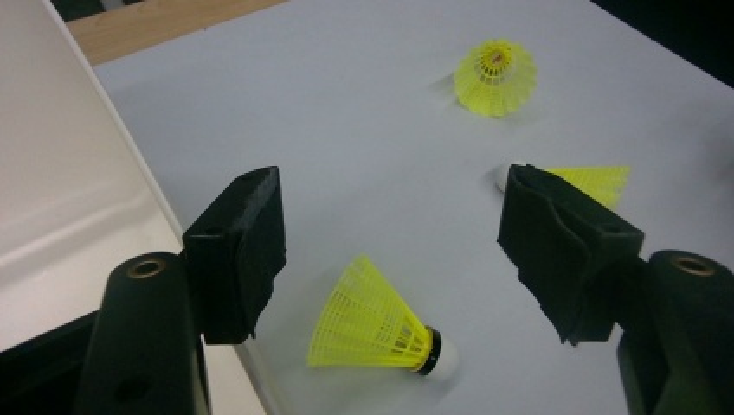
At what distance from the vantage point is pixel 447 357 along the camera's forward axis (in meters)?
0.21

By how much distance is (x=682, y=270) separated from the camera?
6.7 centimetres

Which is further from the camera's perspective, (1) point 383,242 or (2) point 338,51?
(2) point 338,51

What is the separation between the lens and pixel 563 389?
0.23 m

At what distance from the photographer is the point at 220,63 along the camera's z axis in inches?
13.19

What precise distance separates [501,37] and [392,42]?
4.75 inches

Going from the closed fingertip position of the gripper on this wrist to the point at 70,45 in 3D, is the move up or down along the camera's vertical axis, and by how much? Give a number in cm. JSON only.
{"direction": "up", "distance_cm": 4.9}

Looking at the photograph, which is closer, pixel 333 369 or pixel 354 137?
pixel 333 369

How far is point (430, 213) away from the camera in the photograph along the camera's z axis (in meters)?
0.28

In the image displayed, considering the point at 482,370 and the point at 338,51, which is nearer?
the point at 482,370

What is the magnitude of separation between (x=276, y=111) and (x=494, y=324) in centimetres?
23.3

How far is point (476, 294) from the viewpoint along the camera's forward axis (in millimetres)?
251

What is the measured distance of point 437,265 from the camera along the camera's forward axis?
25.9 cm

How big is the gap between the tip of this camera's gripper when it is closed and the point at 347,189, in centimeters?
17.6

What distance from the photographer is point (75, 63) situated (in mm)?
185

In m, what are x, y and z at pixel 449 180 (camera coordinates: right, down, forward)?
(0.065, -0.021, 0.296)

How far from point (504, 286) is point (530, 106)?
18.3 centimetres

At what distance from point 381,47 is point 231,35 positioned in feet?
0.47

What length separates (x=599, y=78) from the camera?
0.38 m

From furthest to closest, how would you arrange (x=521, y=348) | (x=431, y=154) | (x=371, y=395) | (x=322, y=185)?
(x=431, y=154) > (x=322, y=185) > (x=521, y=348) > (x=371, y=395)

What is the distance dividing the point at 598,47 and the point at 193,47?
41.7 cm

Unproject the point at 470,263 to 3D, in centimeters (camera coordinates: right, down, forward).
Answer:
(7.2, 3.9, 26.2)

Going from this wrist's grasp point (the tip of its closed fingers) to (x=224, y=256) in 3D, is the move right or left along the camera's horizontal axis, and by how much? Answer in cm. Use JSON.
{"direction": "left", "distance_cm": 3.3}

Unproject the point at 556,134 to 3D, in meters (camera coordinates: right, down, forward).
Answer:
(0.169, -0.066, 0.333)

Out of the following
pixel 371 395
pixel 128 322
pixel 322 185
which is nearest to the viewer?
pixel 128 322

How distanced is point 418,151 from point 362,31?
15.6 cm

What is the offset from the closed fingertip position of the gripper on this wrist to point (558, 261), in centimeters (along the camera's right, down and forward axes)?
(3.8, 1.7, -2.5)
